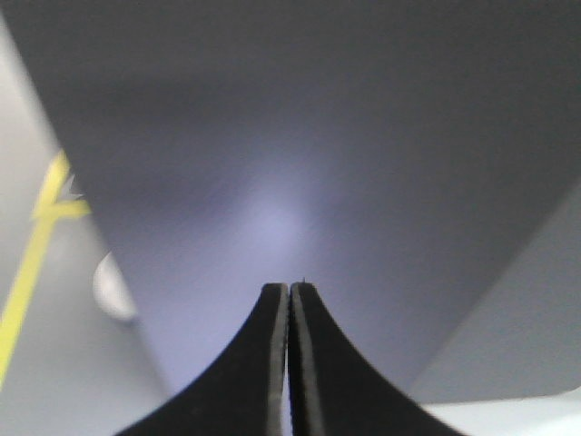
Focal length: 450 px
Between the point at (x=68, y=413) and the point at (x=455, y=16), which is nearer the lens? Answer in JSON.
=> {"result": "point at (x=455, y=16)"}
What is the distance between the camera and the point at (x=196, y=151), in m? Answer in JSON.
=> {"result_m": 0.341}
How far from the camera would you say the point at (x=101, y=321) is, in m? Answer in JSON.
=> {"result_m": 1.263}
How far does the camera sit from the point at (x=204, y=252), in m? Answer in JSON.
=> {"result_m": 0.450}
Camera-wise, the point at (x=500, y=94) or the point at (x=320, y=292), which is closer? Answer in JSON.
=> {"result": "point at (x=500, y=94)"}
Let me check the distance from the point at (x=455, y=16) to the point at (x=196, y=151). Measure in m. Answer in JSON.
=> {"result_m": 0.198}
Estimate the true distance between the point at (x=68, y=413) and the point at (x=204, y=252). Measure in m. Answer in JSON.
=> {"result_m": 0.902}
